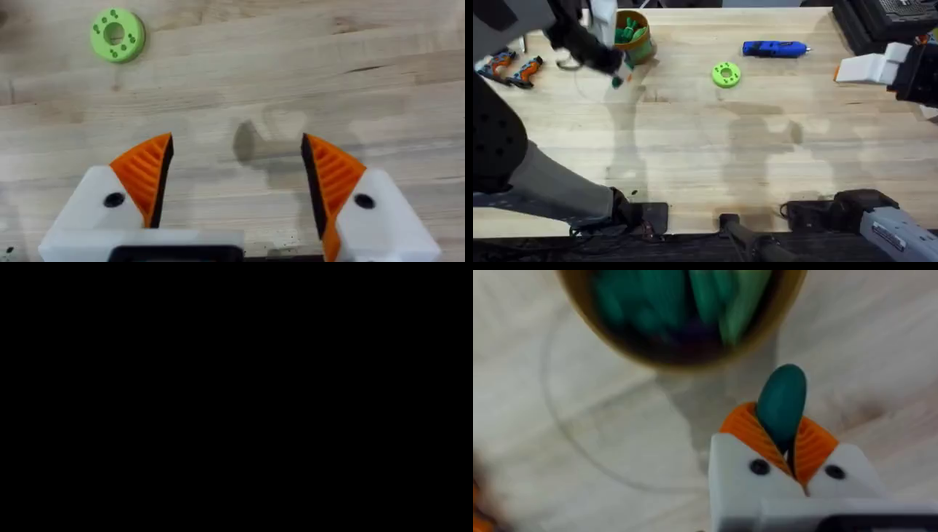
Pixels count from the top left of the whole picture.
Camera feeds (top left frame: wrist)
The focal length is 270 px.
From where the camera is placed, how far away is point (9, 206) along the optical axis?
48.8 cm

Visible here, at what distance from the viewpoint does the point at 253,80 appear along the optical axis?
0.427 metres

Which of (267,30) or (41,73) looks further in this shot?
(41,73)

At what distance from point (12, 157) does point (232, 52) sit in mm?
445

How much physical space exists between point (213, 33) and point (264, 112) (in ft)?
0.513

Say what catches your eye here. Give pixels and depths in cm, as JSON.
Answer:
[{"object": "lime-green disc", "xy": [119, 33], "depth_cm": 45.4}]

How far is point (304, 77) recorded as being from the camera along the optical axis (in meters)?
0.417

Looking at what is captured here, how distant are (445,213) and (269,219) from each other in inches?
10.15

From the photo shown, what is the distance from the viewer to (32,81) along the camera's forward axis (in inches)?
18.90

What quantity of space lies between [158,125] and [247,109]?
0.152m

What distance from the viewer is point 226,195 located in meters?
0.434

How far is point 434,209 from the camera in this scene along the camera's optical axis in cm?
39.3

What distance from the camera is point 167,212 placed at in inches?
17.61

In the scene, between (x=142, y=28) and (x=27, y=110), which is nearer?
(x=142, y=28)

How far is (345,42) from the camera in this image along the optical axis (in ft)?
1.339

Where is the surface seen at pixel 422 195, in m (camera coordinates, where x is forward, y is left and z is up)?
(0.395, -0.277, -0.103)

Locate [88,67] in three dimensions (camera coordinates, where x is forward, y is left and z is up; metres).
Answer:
(0.465, 0.258, 0.105)

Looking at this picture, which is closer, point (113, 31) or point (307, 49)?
point (307, 49)
